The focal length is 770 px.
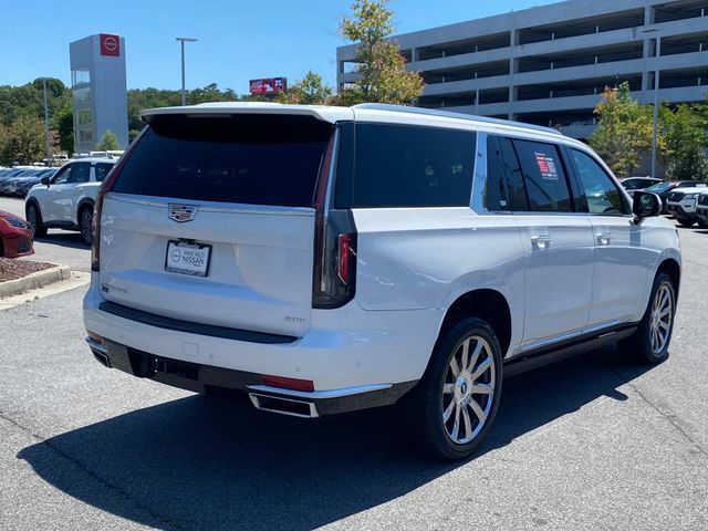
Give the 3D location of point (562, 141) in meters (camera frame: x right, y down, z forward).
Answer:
(1.62, -0.96, 5.96)

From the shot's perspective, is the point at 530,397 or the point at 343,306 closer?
the point at 343,306

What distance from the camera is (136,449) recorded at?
15.3 feet

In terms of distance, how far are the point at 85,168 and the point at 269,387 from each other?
13.8 meters

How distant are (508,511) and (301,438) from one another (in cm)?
155

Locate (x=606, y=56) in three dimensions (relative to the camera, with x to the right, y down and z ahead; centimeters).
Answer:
(2310, -1905, 7038)

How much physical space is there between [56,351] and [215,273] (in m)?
3.53

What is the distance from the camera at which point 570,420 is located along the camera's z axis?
5473 millimetres

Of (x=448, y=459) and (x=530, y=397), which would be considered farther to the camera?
(x=530, y=397)

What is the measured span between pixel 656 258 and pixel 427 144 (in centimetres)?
323

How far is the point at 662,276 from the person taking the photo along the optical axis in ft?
23.2

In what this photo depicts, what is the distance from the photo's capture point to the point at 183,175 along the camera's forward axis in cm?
438

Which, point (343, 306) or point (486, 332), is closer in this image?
point (343, 306)

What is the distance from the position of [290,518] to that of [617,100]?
50468 millimetres

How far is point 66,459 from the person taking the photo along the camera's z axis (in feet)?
14.6

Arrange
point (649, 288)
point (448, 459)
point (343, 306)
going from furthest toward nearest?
point (649, 288)
point (448, 459)
point (343, 306)

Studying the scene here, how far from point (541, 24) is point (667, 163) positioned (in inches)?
1069

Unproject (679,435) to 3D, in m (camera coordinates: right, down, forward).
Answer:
(2.20, 1.14, 5.19)

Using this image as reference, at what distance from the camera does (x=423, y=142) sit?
4.59 metres

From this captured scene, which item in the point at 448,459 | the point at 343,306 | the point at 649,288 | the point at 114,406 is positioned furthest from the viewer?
the point at 649,288

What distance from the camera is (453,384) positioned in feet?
15.0

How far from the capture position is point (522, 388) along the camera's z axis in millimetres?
6359

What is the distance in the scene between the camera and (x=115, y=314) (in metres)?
4.45
